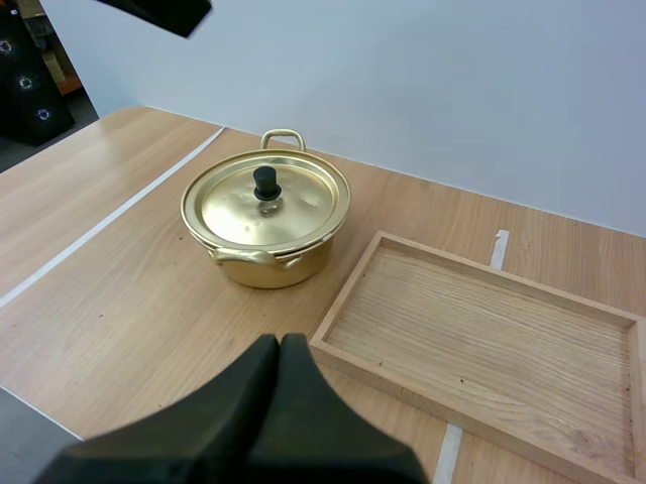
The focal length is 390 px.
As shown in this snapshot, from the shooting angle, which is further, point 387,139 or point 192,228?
point 387,139

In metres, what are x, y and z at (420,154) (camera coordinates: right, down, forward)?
(0.126, -0.121, 0.518)

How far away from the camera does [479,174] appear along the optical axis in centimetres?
49.9

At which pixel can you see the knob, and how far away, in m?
(267,183), 0.379 m

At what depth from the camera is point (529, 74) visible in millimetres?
398

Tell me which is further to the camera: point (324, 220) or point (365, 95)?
point (365, 95)

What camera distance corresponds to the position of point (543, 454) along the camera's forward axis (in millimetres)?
278

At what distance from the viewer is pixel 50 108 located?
2.027 m

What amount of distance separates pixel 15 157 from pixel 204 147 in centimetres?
191.8

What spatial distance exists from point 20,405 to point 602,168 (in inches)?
24.08

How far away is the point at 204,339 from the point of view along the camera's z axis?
36.7 centimetres

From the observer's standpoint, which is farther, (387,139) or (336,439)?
(387,139)

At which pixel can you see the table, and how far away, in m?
(121, 293), 0.404 m

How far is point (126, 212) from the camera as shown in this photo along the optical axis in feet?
1.631

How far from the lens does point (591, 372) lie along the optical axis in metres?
0.330

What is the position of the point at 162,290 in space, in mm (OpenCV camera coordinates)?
(-171, 47, 407)

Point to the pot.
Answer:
(273, 270)

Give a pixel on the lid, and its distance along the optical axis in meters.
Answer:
[289,208], 0.386 meters

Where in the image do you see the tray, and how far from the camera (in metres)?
[485, 342], 0.352 metres

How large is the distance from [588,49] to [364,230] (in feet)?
0.922

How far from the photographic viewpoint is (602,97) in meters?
0.384

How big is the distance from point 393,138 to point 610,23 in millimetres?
246
